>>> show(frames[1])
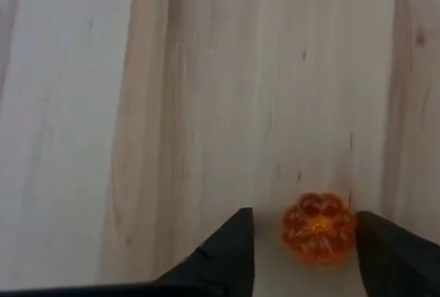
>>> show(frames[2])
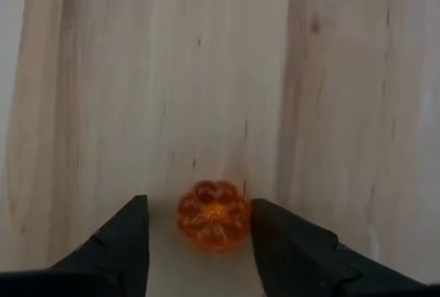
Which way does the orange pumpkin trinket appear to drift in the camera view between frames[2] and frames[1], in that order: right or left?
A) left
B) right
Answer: B
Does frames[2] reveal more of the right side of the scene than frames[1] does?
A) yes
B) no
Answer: A
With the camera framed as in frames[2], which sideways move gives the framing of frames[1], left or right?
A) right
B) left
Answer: B
